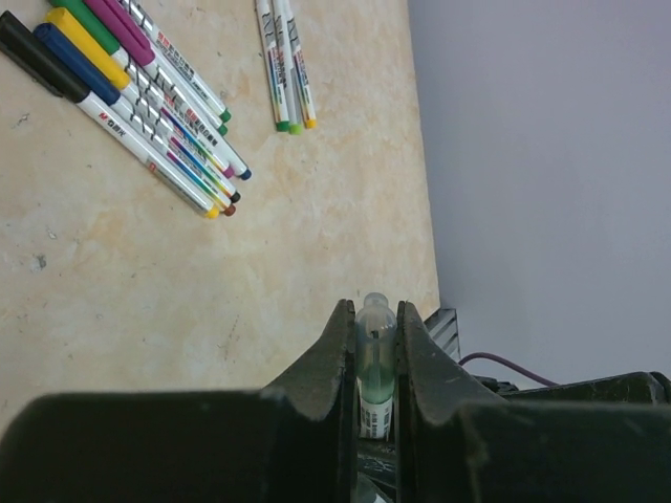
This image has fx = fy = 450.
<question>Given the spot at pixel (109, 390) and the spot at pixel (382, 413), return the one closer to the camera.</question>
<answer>the spot at pixel (382, 413)</answer>
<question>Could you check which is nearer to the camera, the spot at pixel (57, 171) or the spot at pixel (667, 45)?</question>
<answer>the spot at pixel (57, 171)</answer>
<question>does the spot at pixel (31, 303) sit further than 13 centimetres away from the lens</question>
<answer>yes</answer>
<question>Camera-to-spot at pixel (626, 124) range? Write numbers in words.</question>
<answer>sixty-two centimetres</answer>
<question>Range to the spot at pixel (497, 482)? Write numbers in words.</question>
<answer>four centimetres</answer>
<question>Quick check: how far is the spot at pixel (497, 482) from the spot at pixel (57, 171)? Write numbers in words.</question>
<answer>twenty-five centimetres</answer>
